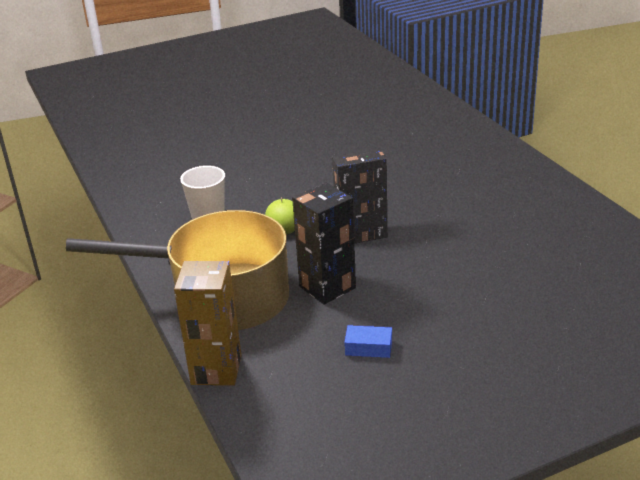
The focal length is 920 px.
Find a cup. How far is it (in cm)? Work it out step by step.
Location: (204, 190)
Endpoints: (185, 196), (224, 184)
Apparent span = √((224 − 185)² + (196 − 184)²) = 41 px
Real span ≈ 7.7 cm
Depth = focal length × real span ÷ apparent span = 920 × 7.7 ÷ 41 = 172.8 cm
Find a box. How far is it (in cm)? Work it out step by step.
Location: (208, 322)
Endpoints: (199, 261), (215, 384)
Apparent span = √((215 − 199)² + (384 − 261)²) = 124 px
Real span ≈ 19.7 cm
Depth = focal length × real span ÷ apparent span = 920 × 19.7 ÷ 124 = 146.2 cm
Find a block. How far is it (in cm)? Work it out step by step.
Location: (368, 341)
Endpoints: (345, 340), (391, 342)
Apparent span = √((391 − 345)² + (342 − 340)²) = 46 px
Real span ≈ 7.3 cm
Depth = focal length × real span ÷ apparent span = 920 × 7.3 ÷ 46 = 146.0 cm
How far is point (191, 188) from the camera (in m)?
1.717
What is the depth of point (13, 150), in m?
3.500
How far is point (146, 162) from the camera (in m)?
2.047
